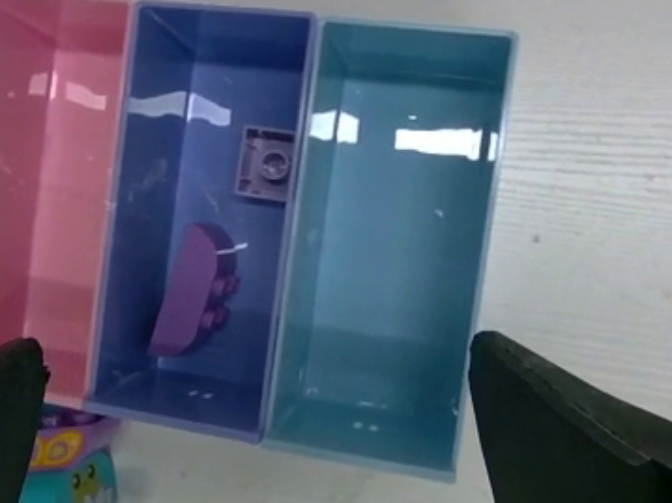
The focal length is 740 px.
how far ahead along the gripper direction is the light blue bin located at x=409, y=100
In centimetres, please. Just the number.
19
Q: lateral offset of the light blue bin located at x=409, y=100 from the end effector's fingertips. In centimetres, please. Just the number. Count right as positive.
+7
